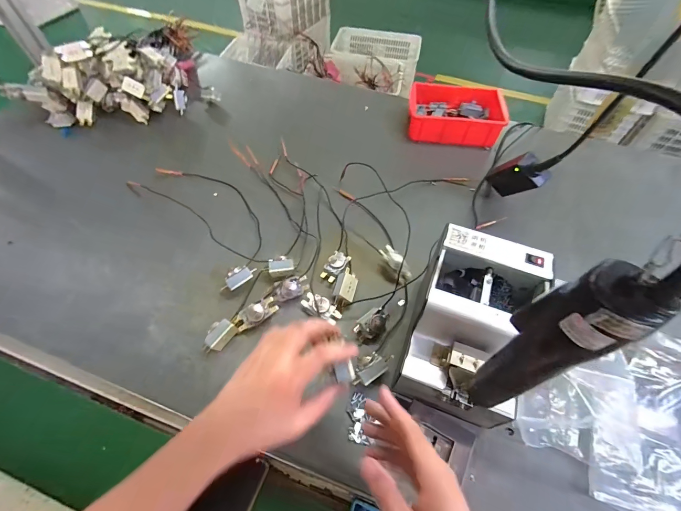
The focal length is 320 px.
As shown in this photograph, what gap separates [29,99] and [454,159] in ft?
2.977

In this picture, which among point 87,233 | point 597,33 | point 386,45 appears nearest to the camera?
point 87,233

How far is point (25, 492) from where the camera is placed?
14.73 inches

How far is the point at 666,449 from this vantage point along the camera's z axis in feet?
1.099

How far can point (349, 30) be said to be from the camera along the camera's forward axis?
194.0cm

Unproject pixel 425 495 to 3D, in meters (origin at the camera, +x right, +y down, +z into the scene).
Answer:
(0.066, 0.185, 0.240)

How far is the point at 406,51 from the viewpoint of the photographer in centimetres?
191.8

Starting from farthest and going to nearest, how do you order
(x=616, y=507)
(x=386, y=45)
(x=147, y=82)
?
(x=386, y=45) → (x=147, y=82) → (x=616, y=507)

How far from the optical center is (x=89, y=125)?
2.329 feet

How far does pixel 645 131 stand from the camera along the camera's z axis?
1.492m

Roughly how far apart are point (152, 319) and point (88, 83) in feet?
1.804

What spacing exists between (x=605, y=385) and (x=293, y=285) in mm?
427

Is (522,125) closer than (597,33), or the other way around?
(522,125)

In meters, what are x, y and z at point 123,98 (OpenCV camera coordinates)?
(-0.470, -0.339, 0.711)

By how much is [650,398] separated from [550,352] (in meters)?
0.334

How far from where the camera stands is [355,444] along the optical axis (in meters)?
0.377

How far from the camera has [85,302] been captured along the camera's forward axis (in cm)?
47.5

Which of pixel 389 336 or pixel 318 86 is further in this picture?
pixel 318 86

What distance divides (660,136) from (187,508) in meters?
2.152

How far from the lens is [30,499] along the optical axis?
37.1 cm

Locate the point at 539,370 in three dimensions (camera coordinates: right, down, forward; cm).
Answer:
(13.4, 7.8, 20.9)

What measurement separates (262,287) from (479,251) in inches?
12.36

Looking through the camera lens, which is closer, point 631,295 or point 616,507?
point 631,295
